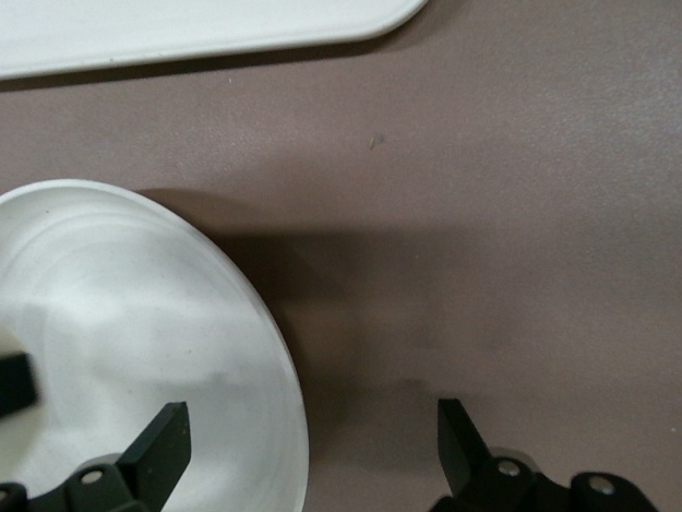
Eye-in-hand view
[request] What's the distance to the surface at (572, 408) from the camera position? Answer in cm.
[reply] About 15.1 centimetres from the camera.
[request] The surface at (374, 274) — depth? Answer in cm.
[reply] 16.4 centimetres.
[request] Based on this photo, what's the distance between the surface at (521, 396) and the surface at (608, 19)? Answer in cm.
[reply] 13.1 centimetres
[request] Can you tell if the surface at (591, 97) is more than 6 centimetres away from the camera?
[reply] yes
